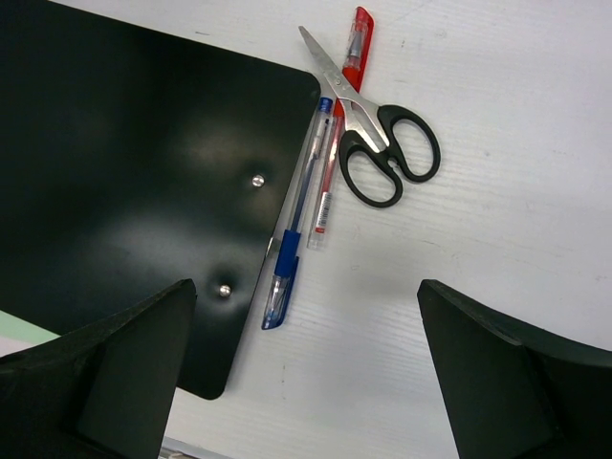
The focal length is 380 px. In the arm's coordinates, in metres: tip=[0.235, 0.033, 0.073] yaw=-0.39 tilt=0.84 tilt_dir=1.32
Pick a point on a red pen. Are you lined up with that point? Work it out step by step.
Red pen: pixel (361, 29)
Spot straight below the gripper: (328, 267)
Error right in the picture ≈ 0.022 m
Error up in the picture ≈ 0.143 m
Picture right, in the arm's axes = (cos(yaw), sin(yaw)) = (cos(-0.39), sin(-0.39)) = (0.925, -0.380)
Picture up, in the arm's axes = (-sin(yaw), cos(yaw)) = (0.380, 0.925)
Move = error right · picture right + error up · picture up = 0.022 · (0.925, -0.380) + 0.143 · (0.380, 0.925) = (0.075, 0.124) m
Goal = tip + move = (0.235, 0.033) + (0.075, 0.124) = (0.310, 0.157) m
Length of the move = √(0.075² + 0.124²) = 0.145 m
Lined up (within 0.02 m)? 0.145 ≥ 0.02, so no
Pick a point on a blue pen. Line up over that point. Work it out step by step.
Blue pen: pixel (285, 268)
Spot straight below the gripper: (328, 267)
Error right in the picture ≈ -0.026 m
Error up in the picture ≈ 0.000 m
Picture right, in the arm's axes = (cos(yaw), sin(yaw)) = (cos(-0.39), sin(-0.39)) = (0.925, -0.380)
Picture up, in the arm's axes = (-sin(yaw), cos(yaw)) = (0.380, 0.925)
Move = error right · picture right + error up · picture up = -0.026 · (0.925, -0.380) + 0.000 · (0.380, 0.925) = (-0.024, 0.010) m
Goal = tip + move = (0.235, 0.033) + (-0.024, 0.010) = (0.211, 0.043) m
Length of the move = √((-0.024)² + 0.010²) = 0.026 m
Already lined up (within 0.02 m)? 0.026 ≥ 0.02, so no
